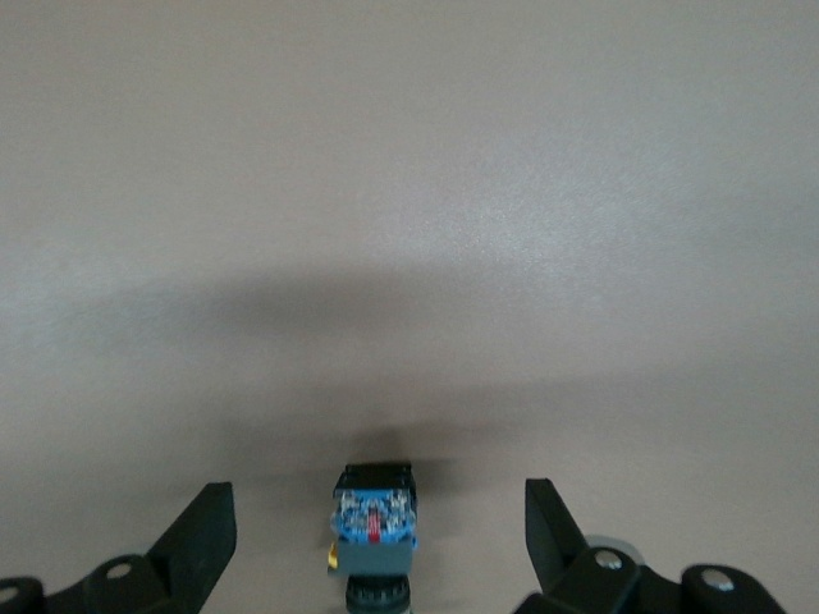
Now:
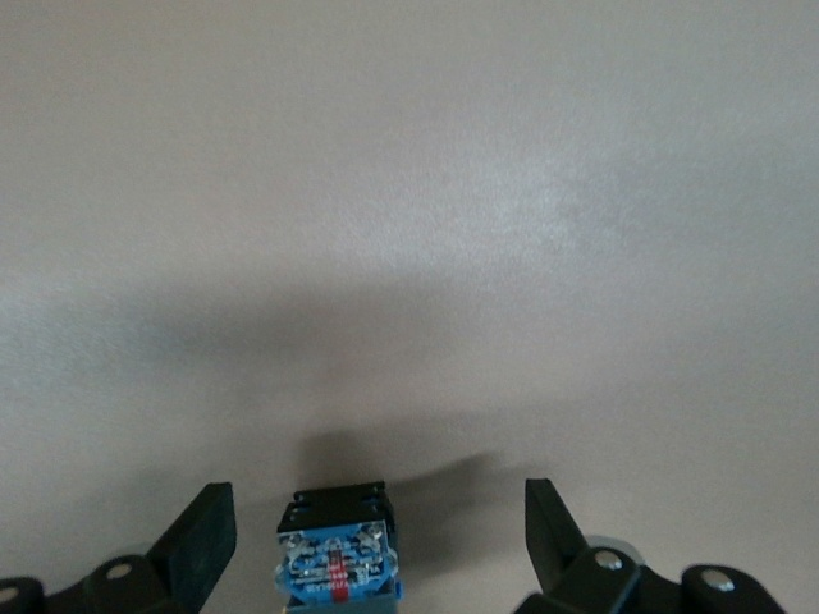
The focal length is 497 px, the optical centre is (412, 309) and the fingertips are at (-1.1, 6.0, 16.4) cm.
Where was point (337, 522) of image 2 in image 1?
[376, 487]
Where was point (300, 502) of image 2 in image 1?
[349, 472]
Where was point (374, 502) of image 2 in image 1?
[403, 477]
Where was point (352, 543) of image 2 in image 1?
[385, 503]
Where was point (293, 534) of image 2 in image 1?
[346, 491]
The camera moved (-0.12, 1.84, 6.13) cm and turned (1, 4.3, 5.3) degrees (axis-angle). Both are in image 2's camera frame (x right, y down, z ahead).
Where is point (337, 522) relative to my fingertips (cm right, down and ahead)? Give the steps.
Same point in image 1: (376, 487)
Lens distortion: small, but the parallax is too slight for a reliable depth
Depth ≈ 14.8 cm
Right of the camera = (x − centre x) × depth / focal length = (337 − 412) × 14.8 / 497 = -2.2 cm
Down from the camera = (y − centre y) × depth / focal length = (522 − 309) × 14.8 / 497 = 6.3 cm
From the fingertips = (right, down, depth) − fingertips = (-2.2, 6.3, 14.8) − (-1.1, 6.0, 16.4) = (-1.1, 0.3, -1.6) cm
Between the fingers? yes
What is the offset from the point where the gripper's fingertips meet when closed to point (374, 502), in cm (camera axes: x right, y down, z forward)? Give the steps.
Same point in image 1: (403, 477)
Lens distortion: small, but the parallax is too slight for a reliable depth
Depth ≈ 15.8 cm
Right of the camera = (x − centre x) × depth / focal length = (374 − 412) × 15.8 / 497 = -1.2 cm
Down from the camera = (y − centre y) × depth / focal length = (502 − 309) × 15.8 / 497 = 6.1 cm
From the fingertips = (right, down, depth) − fingertips = (-1.2, 6.1, 15.8) − (-1.1, 6.0, 16.4) = (-0.1, 0.1, -0.6) cm
Between the fingers? yes
